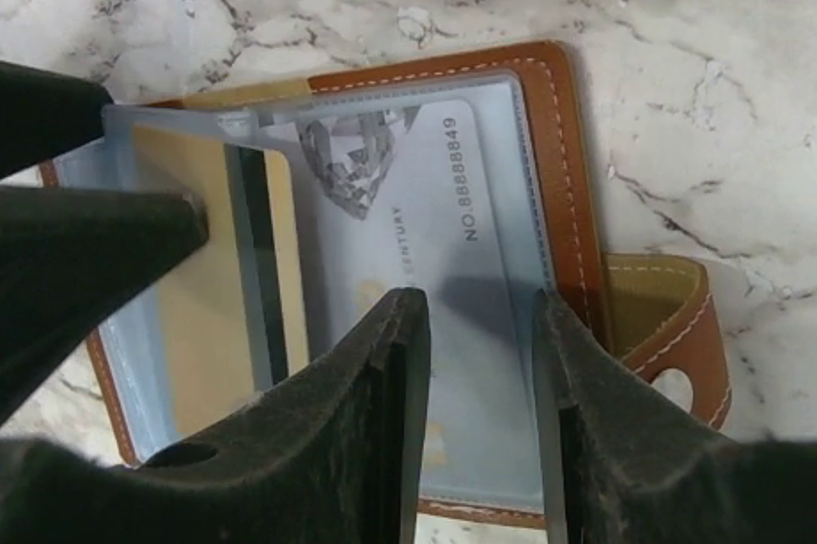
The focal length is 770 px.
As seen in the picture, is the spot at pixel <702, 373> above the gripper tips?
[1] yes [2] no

[2]

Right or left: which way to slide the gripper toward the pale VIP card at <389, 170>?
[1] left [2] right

[1]

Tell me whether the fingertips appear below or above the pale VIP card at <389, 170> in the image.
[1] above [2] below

[2]

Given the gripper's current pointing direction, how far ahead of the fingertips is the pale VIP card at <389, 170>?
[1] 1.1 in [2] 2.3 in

[1]

